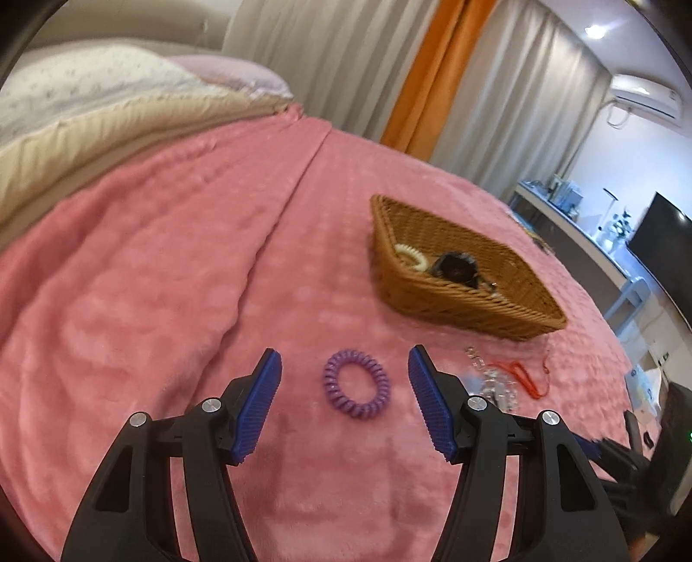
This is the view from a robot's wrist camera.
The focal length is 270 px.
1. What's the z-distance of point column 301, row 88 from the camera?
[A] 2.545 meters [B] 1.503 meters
B
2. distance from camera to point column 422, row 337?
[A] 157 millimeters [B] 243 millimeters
B
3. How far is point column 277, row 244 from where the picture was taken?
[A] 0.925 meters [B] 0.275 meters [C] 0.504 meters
B
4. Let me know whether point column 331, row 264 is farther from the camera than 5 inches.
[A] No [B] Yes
B
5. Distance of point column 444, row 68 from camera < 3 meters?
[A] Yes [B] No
A
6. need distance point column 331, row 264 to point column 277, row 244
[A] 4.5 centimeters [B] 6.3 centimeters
B
